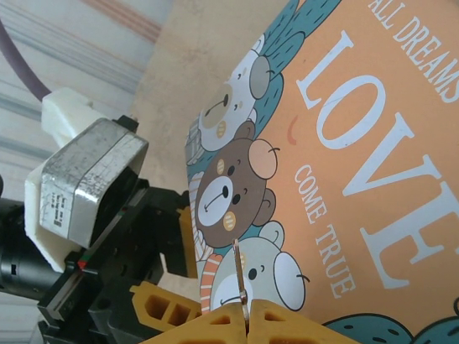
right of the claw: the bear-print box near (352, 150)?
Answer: yes
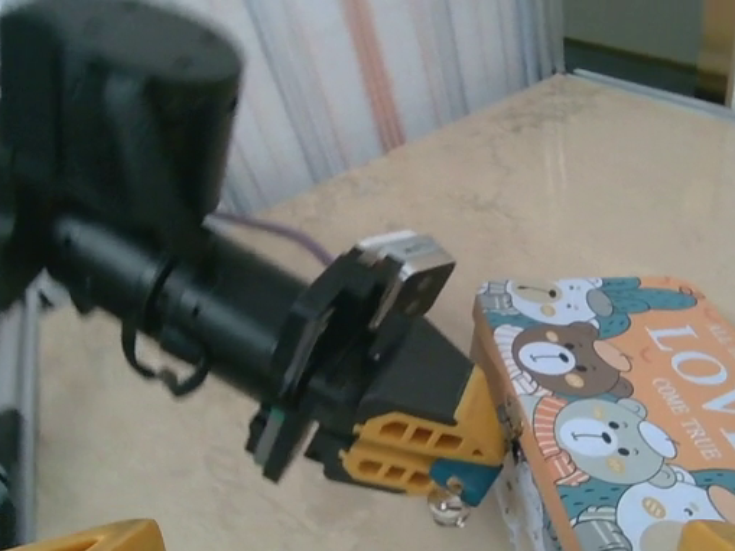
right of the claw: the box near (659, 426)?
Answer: yes
